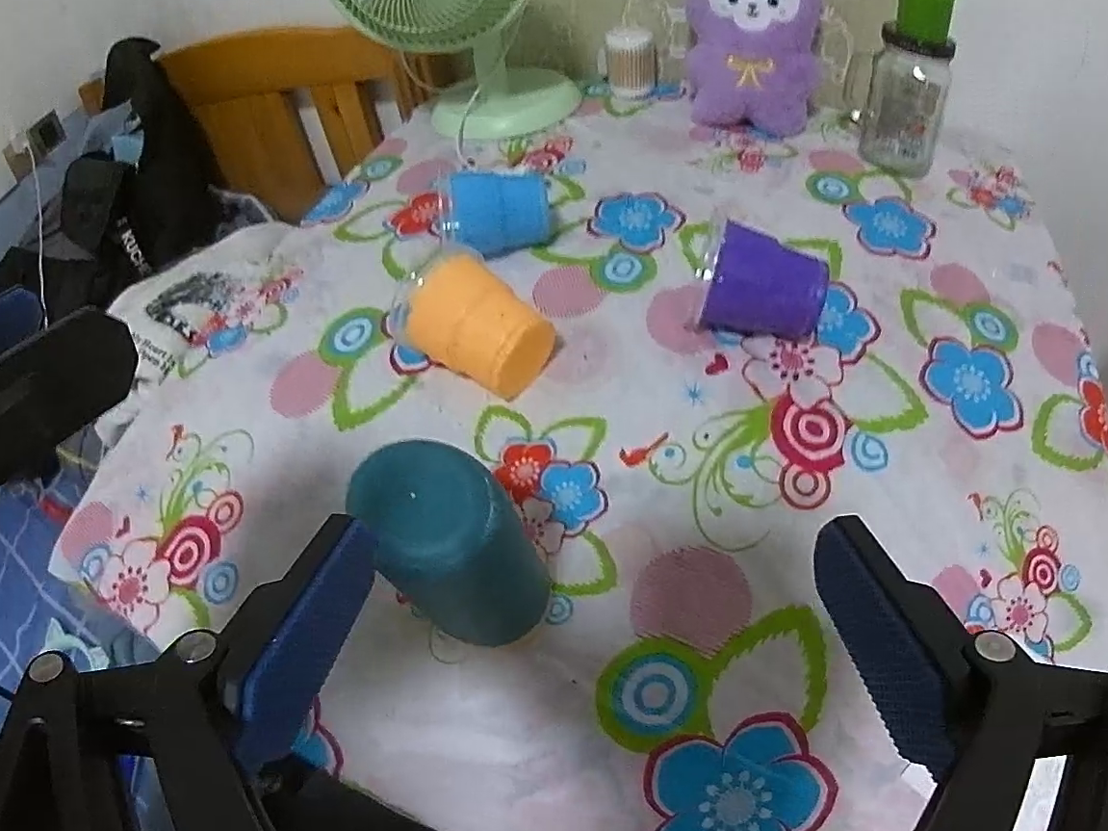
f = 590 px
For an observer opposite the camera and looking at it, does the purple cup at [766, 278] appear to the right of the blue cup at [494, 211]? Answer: no
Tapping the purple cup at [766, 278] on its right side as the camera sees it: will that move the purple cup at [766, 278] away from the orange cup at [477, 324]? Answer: no
